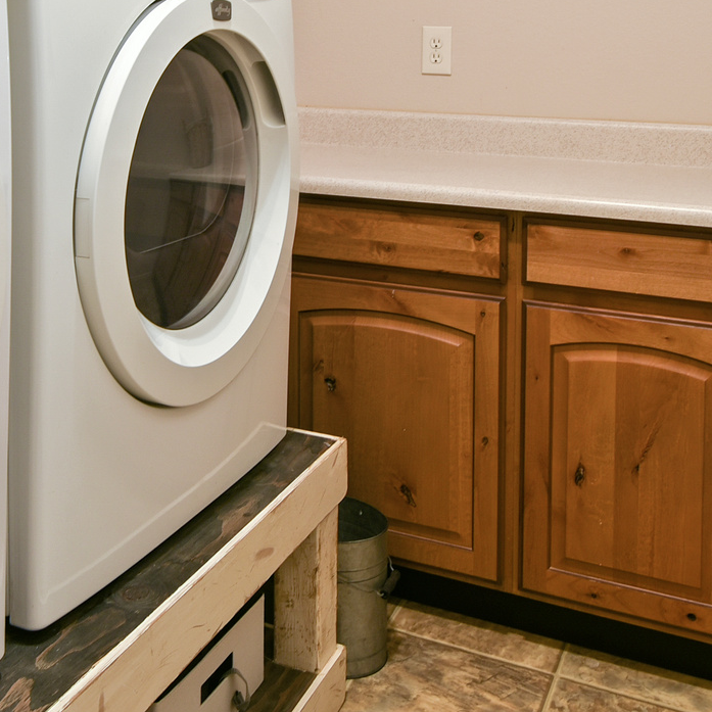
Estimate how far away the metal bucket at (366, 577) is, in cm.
192.0
